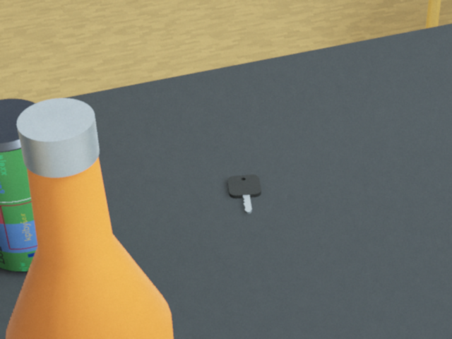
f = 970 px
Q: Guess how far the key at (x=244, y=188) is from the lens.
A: Its depth is about 32.3 inches.
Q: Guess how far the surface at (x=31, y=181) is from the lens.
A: Its depth is about 15.1 inches.
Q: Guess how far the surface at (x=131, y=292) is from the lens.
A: Its depth is about 16.5 inches.
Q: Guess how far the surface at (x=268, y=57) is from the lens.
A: Its depth is about 106.6 inches.
